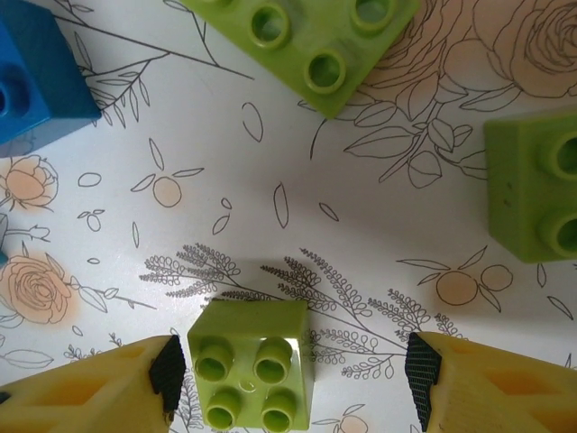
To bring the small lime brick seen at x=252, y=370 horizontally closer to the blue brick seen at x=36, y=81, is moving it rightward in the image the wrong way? yes
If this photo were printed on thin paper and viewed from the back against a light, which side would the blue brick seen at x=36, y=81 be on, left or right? right
